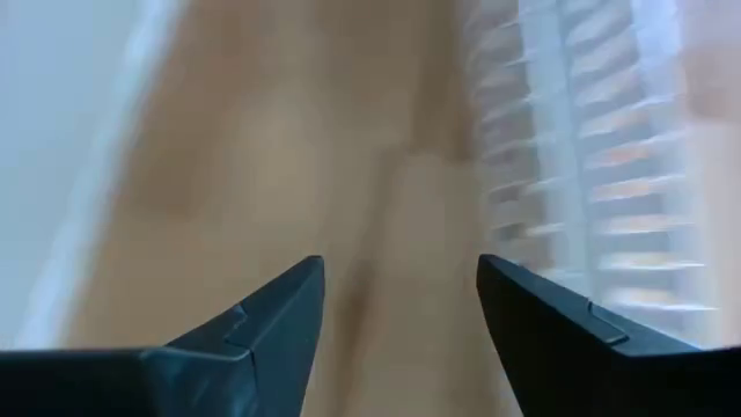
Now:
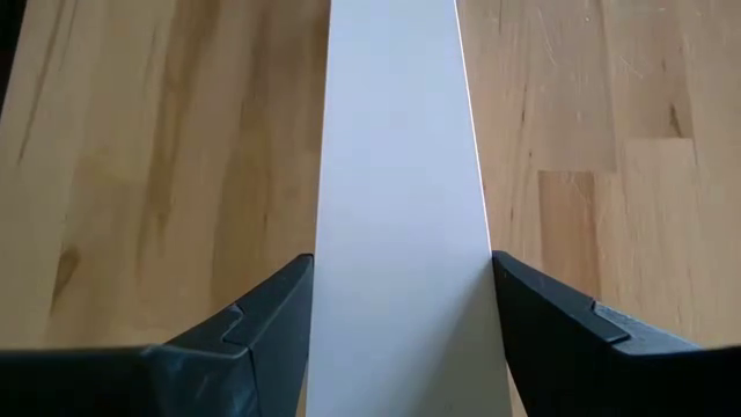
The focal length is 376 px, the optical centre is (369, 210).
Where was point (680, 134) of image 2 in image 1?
[728, 117]
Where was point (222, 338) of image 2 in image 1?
on the gripper
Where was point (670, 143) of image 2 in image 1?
[718, 123]
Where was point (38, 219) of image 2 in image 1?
out of view
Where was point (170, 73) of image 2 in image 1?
out of view
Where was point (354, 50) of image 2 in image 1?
out of view
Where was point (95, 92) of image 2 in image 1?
out of view
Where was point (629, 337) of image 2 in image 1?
on the gripper
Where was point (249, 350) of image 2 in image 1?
on the gripper
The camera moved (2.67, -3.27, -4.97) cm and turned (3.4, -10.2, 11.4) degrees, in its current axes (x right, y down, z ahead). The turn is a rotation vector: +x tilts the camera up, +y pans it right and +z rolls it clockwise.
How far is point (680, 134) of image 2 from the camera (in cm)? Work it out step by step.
Same point in image 1: (728, 117)
Lens distortion: small
With the camera's turn undone = (728, 117) rotated by (-3.4, 10.2, -11.4) degrees = (842, 34)
Disparity in x = 842 − 680 = 162 px
Pixels from centre = 842 − 369 = 473 px
Depth = (focal length × move right − pixels from centre × move ahead) / disparity = (376 × 2.67 − 473 × (-4.97)) / 162 = (1003.92 − (-2350.81)) / 162 = 3354.73 / 162 = 20.7 cm
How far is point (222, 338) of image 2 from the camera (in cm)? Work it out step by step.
Same point in image 1: it moves with the camera, so can't triangulate
Depth by eye ≈ 6.0 cm
